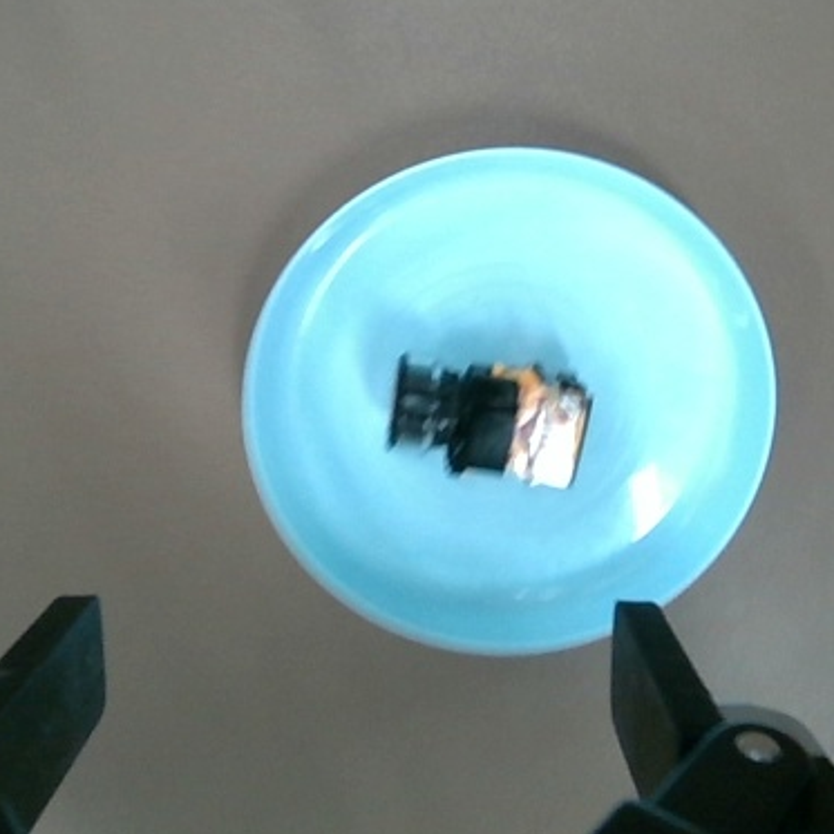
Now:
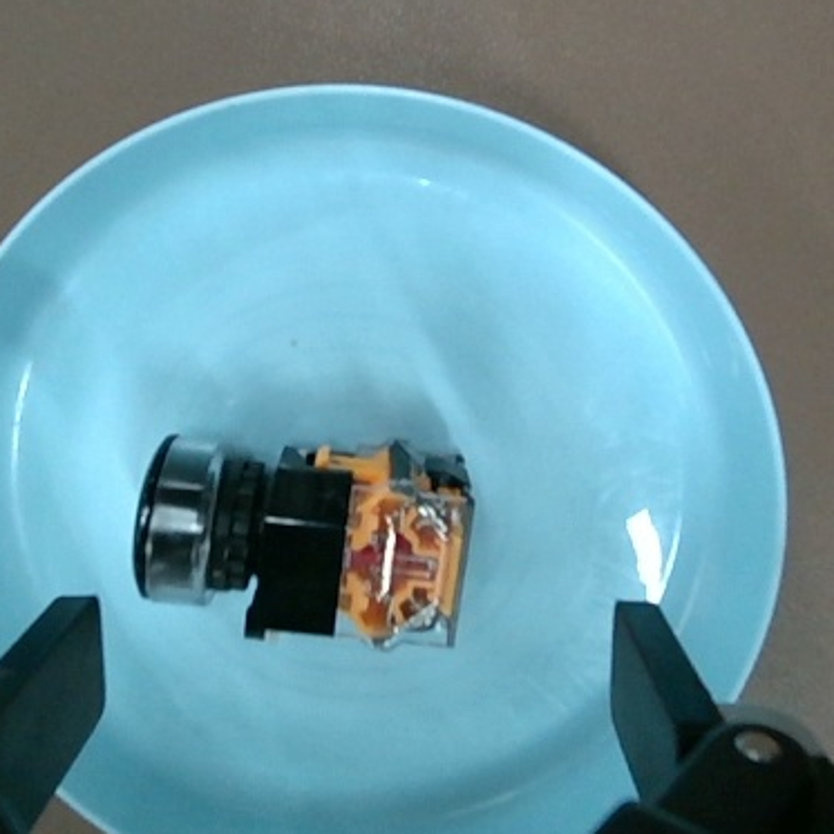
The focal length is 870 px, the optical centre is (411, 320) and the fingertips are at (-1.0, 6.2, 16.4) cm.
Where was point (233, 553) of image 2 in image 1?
[448, 424]
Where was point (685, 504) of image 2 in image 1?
[714, 408]
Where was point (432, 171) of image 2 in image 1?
[576, 198]
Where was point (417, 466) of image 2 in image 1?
[551, 377]
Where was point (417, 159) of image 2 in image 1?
[566, 190]
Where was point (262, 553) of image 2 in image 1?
[465, 424]
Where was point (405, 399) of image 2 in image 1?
[543, 337]
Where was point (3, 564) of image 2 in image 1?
[286, 429]
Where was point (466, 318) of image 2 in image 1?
[586, 291]
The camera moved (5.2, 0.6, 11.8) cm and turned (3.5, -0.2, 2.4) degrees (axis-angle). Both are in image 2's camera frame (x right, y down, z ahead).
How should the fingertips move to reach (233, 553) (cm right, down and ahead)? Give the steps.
Match in image 1: (448, 424)
Lens distortion: small
Without the rotation = (448, 424) rotated by (-3.5, 0.2, -2.4) degrees = (457, 477)
Shift in x = 457 − 233 = 224 px
Pixels from centre = 457 − 411 = 46 px
Depth = (focal length × move right − pixels from centre × move ahead) ÷ shift = (870 × 5.2 − 46 × 11.8) ÷ 224 = (4524 − 542.8) ÷ 224 = 3981.2 ÷ 224 = 17.8 cm
Right of the camera = (x − centre x) × depth ÷ focal length = (233 − 411) × 17.8 ÷ 870 = -3.6 cm
Down from the camera = (y − centre y) × depth ÷ focal length = (553 − 320) × 17.8 ÷ 870 = 4.8 cm
From the fingertips = (right, down, depth) − fingertips = (-3.6, 4.8, 17.8) − (-1.0, 6.2, 16.4) = (-2.6, -1.4, 1.4) cm
Is that point where the fingertips would close? maybe
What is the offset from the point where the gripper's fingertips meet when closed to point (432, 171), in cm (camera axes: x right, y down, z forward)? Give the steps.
Match in image 1: (576, 198)
Lens distortion: small
Without the rotation = (576, 198) rotated by (-3.5, 0.2, -2.4) degrees = (574, 245)
Shift in x = 574 − 432 = 142 px
Pixels from centre = 574 − 411 = 163 px
Depth = (focal length × move right − pixels from centre × move ahead) ÷ shift = (870 × 5.2 − 163 × 11.8) ÷ 142 = (4524 − 1923.4) ÷ 142 = 2600.6 ÷ 142 = 18.3 cm
Right of the camera = (x − centre x) × depth ÷ focal length = (432 − 411) × 18.3 ÷ 870 = 0.4 cm
Down from the camera = (y − centre y) × depth ÷ focal length = (171 − 320) × 18.3 ÷ 870 = -3.1 cm
From the fingertips = (right, down, depth) − fingertips = (0.4, -3.1, 18.3) − (-1.0, 6.2, 16.4) = (1.4, -9.3, 1.9) cm
Is that point where the fingertips would close? no
